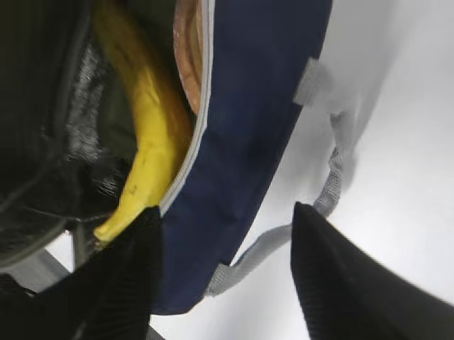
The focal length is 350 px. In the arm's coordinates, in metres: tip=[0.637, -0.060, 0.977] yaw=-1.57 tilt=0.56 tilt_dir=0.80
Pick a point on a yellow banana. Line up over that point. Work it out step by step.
Yellow banana: at (161, 120)
Going straight down, the gripper lands at: (313, 176)
Error right in the image ≈ -0.087 m
Error up in the image ≈ 0.046 m
Image right, in the arm's axes = (cos(yaw), sin(yaw)) = (cos(-1.57), sin(-1.57)) = (0.001, -1.000)
Image up, in the arm's axes = (-sin(yaw), cos(yaw)) = (1.000, 0.001)
Move = error right · image right + error up · image up = -0.087 · (0.001, -1.000) + 0.046 · (1.000, 0.001) = (0.046, 0.087) m
Goal = tip + move = (0.637, -0.060) + (0.046, 0.087) = (0.683, 0.027) m
Distance to move = √(0.046² + 0.087²) = 0.098 m
Lined up before moving (within 0.02 m)? 0.098 ≥ 0.02, so no
